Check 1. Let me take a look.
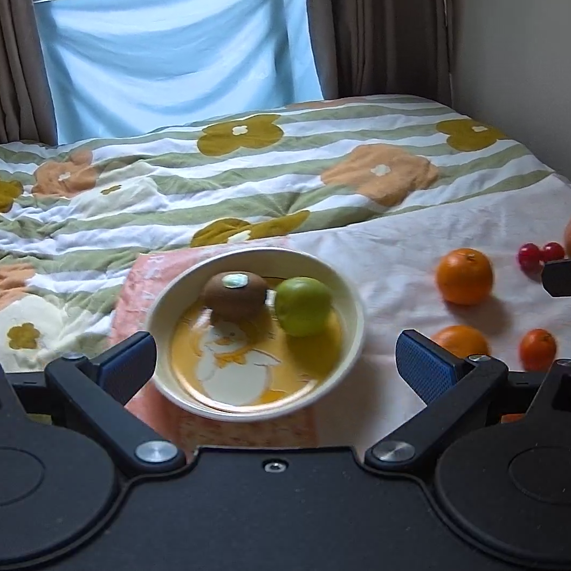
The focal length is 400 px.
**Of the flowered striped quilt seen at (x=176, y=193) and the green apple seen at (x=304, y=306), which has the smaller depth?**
green apple

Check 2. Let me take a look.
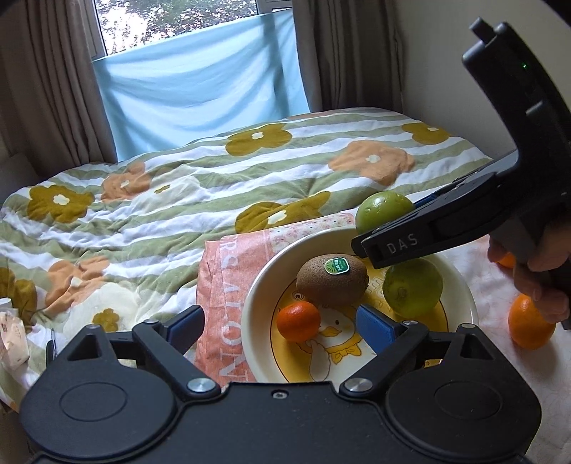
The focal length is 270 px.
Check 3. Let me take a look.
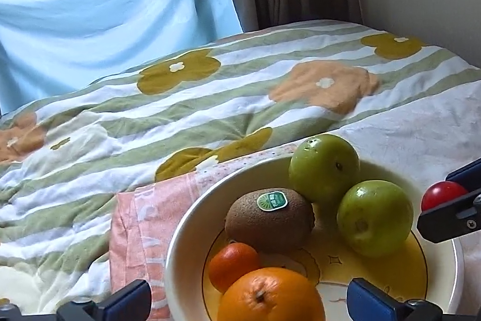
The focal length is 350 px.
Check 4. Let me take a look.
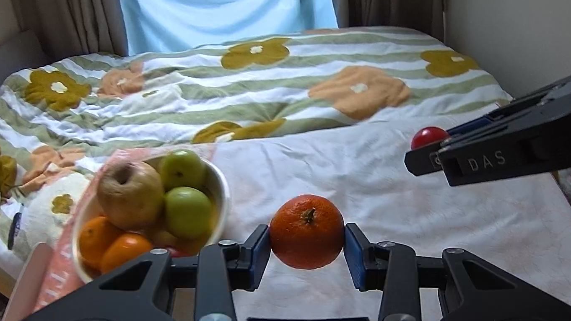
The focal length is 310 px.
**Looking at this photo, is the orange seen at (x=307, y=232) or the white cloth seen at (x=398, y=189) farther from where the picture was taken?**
white cloth

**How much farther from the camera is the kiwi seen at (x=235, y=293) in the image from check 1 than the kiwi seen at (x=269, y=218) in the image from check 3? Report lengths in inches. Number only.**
5.0

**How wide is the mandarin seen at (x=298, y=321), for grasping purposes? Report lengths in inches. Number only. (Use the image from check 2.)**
1.4

